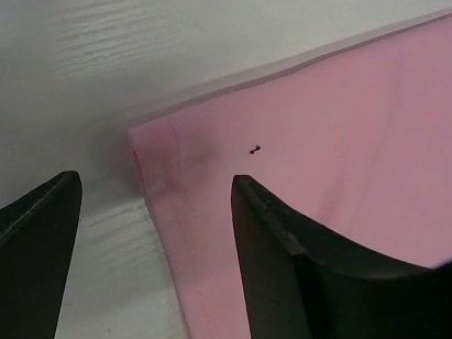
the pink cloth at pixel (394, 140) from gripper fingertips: 129 mm
